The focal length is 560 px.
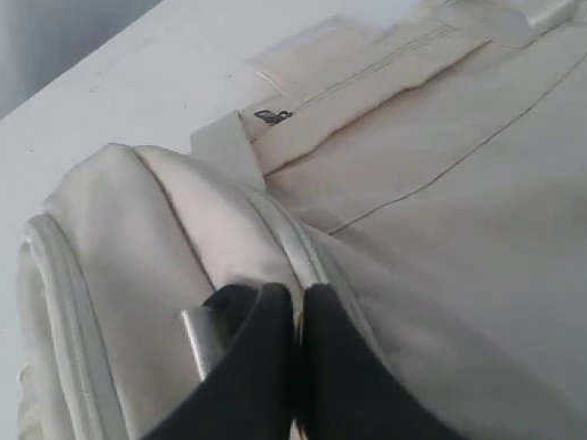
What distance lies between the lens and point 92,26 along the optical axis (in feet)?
1.83

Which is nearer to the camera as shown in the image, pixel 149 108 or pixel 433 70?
pixel 433 70

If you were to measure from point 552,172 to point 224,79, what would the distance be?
0.28 m

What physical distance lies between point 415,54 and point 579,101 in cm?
10.6

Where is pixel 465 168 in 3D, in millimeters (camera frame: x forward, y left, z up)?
(311, -95, 29)

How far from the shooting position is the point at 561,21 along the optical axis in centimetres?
35.4

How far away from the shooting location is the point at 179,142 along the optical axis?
1.433 feet

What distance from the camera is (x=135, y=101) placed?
1.544 feet

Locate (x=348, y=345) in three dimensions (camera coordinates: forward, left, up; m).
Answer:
(0.091, -0.009, -0.020)

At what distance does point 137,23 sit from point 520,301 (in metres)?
0.43

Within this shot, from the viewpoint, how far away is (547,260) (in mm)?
269

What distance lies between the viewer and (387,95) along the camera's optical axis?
352 millimetres

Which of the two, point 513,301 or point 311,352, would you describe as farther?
point 513,301

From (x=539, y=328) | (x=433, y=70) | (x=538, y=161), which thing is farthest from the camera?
(x=433, y=70)

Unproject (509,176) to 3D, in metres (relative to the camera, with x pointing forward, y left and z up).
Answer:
(0.302, -0.115, 0.023)

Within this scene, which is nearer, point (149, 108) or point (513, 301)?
point (513, 301)

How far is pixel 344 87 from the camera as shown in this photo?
1.194 ft

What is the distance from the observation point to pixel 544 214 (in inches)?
11.14

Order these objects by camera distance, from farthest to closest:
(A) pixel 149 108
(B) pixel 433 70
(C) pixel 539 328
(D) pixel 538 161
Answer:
(A) pixel 149 108, (B) pixel 433 70, (D) pixel 538 161, (C) pixel 539 328

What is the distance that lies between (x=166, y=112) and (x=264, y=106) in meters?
0.12

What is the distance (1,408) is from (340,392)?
1.165 ft

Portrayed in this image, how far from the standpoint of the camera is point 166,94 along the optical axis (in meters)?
0.47

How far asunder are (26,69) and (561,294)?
19.59 inches
